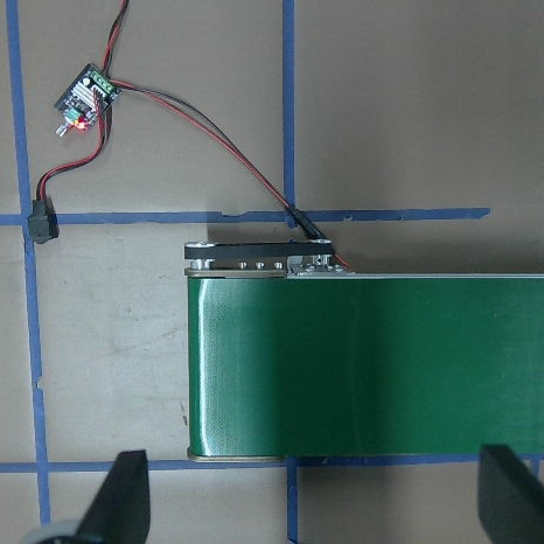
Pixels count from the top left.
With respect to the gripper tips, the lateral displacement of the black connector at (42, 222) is 8.3 inches left.
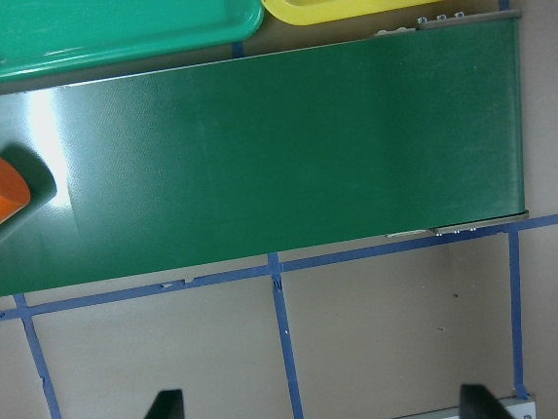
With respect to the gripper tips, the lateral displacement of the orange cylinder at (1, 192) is 8.4 inches left.
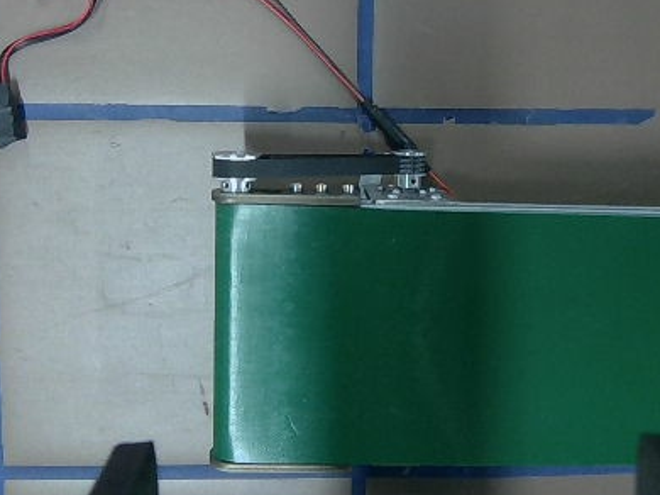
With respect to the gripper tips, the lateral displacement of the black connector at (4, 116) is 8.3 inches left.
